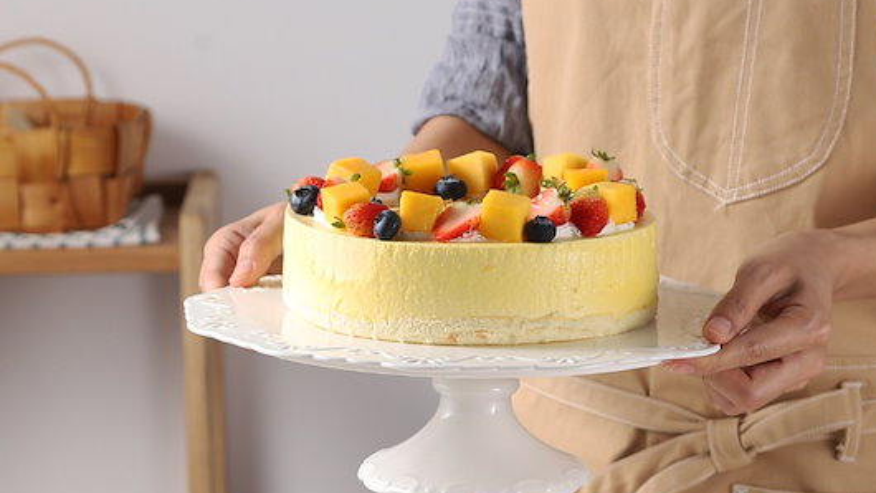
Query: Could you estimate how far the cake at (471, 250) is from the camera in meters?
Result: Approximately 1.30 m.
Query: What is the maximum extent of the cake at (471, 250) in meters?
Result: Approximately 0.20 m.
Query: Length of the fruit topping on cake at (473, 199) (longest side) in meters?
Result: Approximately 0.19 m.
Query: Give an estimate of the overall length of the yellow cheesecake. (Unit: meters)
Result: Approximately 0.20 m.
